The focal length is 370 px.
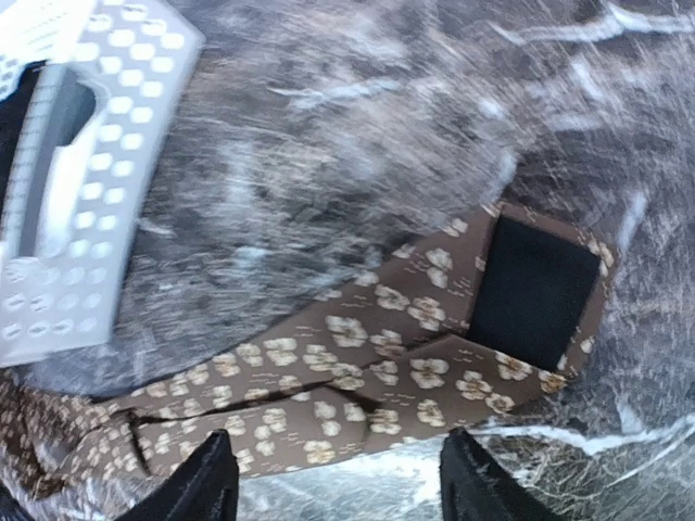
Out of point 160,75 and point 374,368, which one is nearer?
point 374,368

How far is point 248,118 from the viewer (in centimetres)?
16.2

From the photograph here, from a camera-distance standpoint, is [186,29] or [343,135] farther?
[186,29]

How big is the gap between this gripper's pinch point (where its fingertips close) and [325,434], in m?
0.044

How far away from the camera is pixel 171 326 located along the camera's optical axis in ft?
0.572

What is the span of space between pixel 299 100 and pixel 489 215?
0.308ft

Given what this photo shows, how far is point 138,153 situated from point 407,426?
0.596 feet

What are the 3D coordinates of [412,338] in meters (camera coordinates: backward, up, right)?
(-0.131, -0.028, 0.027)

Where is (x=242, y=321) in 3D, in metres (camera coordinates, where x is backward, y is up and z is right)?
(-0.158, -0.026, -0.041)

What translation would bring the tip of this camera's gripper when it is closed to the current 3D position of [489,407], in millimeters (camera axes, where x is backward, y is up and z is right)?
(-25, 0, 54)

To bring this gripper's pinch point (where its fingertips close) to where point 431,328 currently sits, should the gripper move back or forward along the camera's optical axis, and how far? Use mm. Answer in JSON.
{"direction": "forward", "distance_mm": 35}

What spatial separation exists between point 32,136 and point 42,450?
31.1cm

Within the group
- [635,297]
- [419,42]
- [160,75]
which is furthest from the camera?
[160,75]

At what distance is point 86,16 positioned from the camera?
10.8cm

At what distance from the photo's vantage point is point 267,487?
15.1 cm

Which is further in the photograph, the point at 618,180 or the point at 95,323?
the point at 95,323

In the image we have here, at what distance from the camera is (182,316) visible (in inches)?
6.76

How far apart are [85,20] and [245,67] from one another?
0.272 feet

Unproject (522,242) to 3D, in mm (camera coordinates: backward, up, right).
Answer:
(-118, 6, 64)

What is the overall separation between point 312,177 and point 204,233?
0.060 metres

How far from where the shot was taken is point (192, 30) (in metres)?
0.172

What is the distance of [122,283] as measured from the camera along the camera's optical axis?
0.627 feet

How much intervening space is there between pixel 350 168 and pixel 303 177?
0.020 meters

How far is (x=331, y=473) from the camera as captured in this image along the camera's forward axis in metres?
0.140

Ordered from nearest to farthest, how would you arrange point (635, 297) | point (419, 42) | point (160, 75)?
1. point (635, 297)
2. point (419, 42)
3. point (160, 75)

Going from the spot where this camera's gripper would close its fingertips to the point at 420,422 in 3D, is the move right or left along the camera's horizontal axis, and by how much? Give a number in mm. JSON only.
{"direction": "right", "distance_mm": 31}

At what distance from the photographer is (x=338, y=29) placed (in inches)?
5.82
